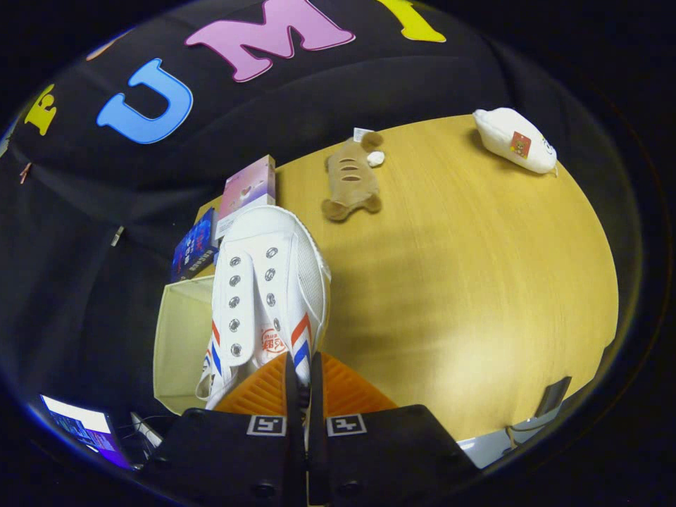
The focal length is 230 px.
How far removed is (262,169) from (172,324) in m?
0.471

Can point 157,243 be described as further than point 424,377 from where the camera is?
Yes

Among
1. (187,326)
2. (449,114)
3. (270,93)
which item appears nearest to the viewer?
(187,326)

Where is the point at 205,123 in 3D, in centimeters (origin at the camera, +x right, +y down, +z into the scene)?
(-37.2, -45.6, 50.0)

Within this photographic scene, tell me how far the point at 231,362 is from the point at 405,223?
1.239ft

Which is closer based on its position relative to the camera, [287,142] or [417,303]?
[417,303]

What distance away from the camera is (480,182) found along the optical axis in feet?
1.263

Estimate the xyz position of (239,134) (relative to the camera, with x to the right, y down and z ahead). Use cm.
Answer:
(-28.6, -42.4, 57.3)

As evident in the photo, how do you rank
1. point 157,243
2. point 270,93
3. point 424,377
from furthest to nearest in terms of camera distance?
point 157,243
point 270,93
point 424,377

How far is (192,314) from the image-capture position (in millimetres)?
408

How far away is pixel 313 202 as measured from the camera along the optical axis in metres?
0.536

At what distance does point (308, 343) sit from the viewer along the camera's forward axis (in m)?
0.128

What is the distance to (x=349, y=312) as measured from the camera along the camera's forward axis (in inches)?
14.61

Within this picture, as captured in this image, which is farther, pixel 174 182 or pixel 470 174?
pixel 174 182

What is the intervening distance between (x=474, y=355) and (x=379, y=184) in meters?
0.416

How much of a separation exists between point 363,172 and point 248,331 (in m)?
0.406

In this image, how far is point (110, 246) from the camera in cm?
66.5

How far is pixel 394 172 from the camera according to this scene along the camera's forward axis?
48.3cm

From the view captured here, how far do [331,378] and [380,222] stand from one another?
0.368m

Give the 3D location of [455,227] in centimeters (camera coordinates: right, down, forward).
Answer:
(20.9, -5.3, 36.8)

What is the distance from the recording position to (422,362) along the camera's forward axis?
0.286m

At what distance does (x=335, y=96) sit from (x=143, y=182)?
0.798 m

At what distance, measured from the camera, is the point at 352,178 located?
430mm
